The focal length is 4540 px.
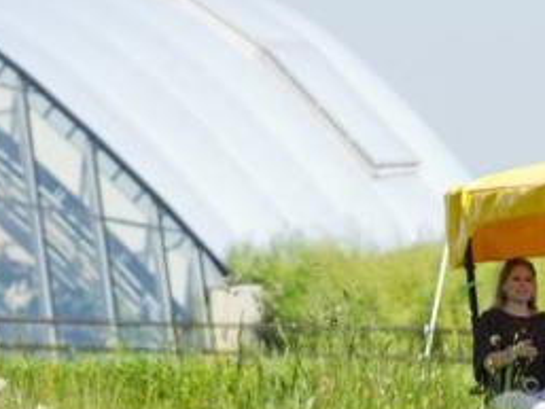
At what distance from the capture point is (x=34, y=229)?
54292mm

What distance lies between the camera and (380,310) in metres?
58.2

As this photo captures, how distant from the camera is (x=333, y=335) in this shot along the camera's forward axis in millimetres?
22295

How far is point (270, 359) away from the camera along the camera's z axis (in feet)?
69.8

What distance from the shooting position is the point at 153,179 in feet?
192

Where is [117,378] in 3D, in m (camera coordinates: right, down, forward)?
(-0.75, 0.84, 21.89)

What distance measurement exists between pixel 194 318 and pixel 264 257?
3785 mm

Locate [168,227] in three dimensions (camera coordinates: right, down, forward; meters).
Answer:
(-1.34, 0.30, 58.76)

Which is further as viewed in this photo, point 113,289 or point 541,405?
point 113,289

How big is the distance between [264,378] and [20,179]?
36007 millimetres

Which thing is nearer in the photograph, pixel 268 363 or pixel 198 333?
pixel 268 363

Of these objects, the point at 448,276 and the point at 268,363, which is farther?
the point at 448,276

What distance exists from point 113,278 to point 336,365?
34848mm

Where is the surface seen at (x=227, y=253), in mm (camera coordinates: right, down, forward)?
(-596, 652, 60760)

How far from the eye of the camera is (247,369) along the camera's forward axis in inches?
831

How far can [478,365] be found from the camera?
85.4 feet

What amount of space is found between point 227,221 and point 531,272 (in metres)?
39.1

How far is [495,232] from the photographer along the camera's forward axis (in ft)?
98.2

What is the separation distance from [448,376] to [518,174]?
13.8ft

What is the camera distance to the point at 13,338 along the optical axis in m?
52.5

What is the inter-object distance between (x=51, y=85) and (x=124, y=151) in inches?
50.5
